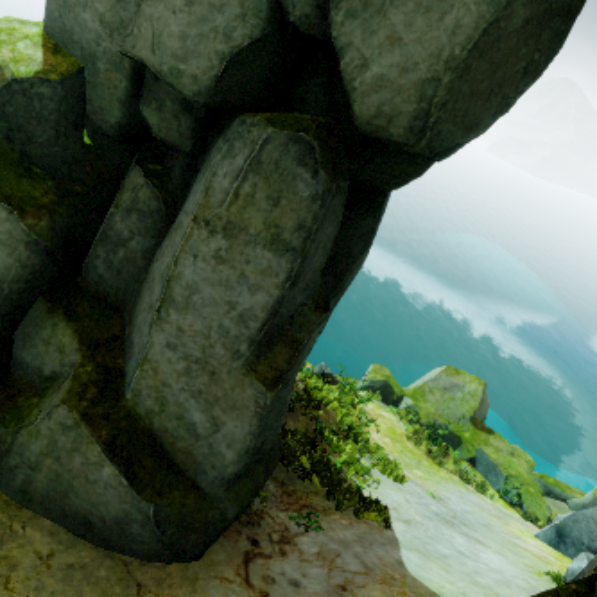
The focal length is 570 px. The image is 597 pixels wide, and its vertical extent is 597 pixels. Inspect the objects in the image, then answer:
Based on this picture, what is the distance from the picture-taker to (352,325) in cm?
7196

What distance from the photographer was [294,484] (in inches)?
464

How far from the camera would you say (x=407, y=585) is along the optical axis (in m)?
9.73

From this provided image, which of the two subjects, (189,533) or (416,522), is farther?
(416,522)

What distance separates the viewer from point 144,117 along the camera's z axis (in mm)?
9406

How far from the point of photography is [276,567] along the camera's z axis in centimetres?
955

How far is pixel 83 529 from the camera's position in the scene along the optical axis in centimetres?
862

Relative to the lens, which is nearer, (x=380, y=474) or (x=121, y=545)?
(x=121, y=545)

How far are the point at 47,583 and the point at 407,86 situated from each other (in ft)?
26.8

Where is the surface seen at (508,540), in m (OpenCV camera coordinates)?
(4.93, 5.84, 15.40)

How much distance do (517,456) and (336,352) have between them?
27874 mm

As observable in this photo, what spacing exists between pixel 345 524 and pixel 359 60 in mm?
8106

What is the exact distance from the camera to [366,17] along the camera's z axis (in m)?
6.94

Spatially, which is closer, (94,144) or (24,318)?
(24,318)

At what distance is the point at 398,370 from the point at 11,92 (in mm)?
49431

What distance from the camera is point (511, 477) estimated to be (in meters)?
23.5

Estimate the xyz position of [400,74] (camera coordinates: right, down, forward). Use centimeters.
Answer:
(117, -267, 698)

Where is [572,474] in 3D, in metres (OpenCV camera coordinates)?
(20.03, 13.03, 48.14)

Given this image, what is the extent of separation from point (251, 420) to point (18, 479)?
3777mm

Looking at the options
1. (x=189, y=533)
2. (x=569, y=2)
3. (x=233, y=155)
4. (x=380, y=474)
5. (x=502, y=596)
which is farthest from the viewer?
(x=380, y=474)

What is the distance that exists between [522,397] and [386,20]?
71.9 metres

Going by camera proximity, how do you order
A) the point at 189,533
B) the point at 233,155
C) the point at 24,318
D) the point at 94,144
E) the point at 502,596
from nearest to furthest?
1. the point at 233,155
2. the point at 189,533
3. the point at 24,318
4. the point at 502,596
5. the point at 94,144

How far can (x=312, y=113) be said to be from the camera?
335 inches
